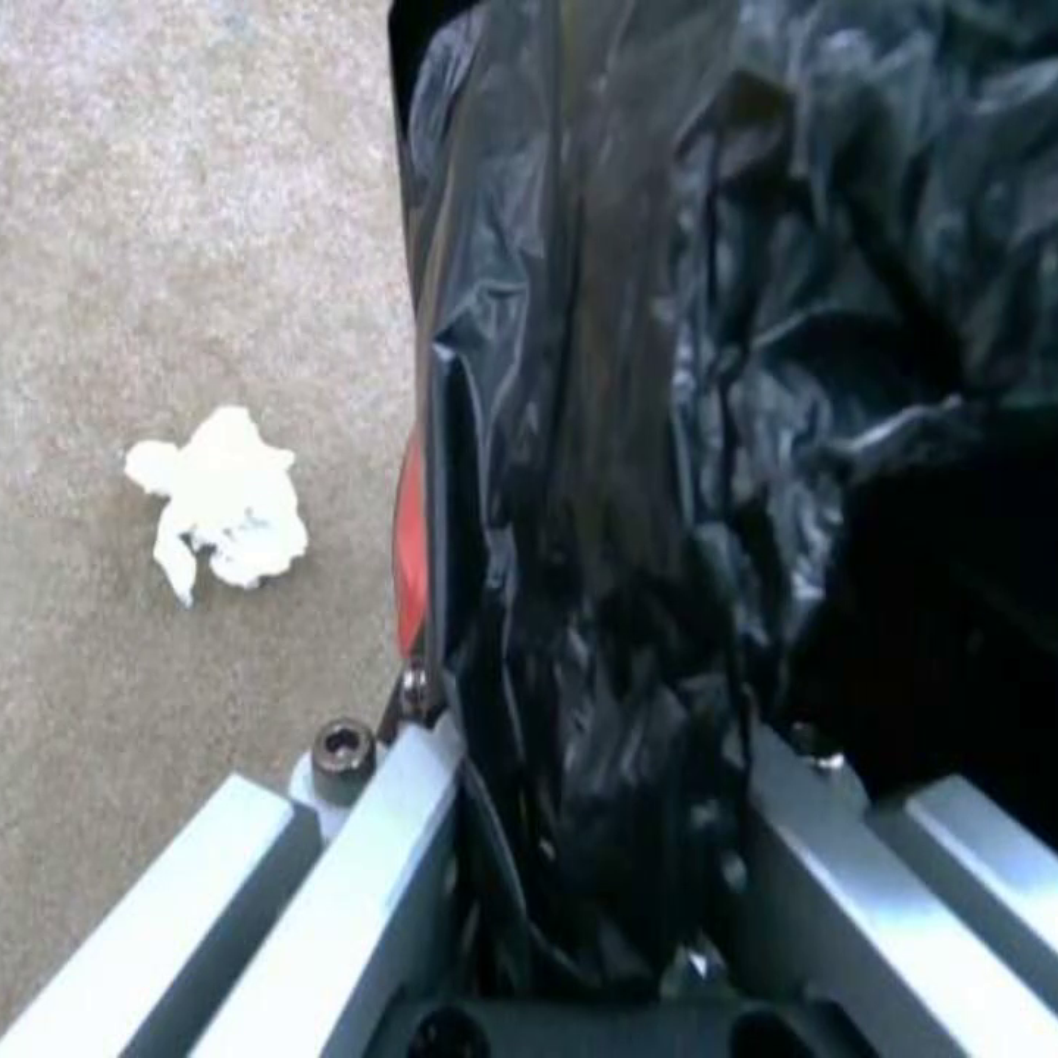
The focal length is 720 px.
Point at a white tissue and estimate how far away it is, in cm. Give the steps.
Location: (221, 503)
Edge pixels: (157, 523), (291, 479)
Apparent span = sqrt((291 - 157)^2 + (523 - 479)^2) = 141 px
Actual span ≈ 7.0 cm
Depth = focal length * actual span / apparent span = 720 * 7.0 / 141 = 35.7 cm
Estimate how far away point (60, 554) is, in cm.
35.5
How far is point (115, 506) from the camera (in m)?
0.375
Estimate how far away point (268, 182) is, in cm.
50.5
